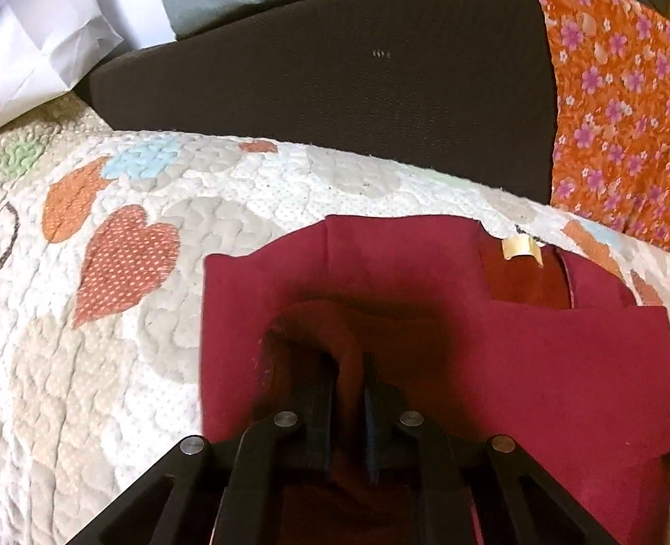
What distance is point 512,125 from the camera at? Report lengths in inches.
About 10.2 in.
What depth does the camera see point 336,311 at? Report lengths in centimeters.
About 13.7 cm.
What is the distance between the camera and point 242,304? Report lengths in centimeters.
About 13.9 cm.
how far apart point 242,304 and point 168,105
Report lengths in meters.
About 0.304 m.
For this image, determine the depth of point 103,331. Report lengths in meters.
About 0.142 m.
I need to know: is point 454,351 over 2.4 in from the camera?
Yep.
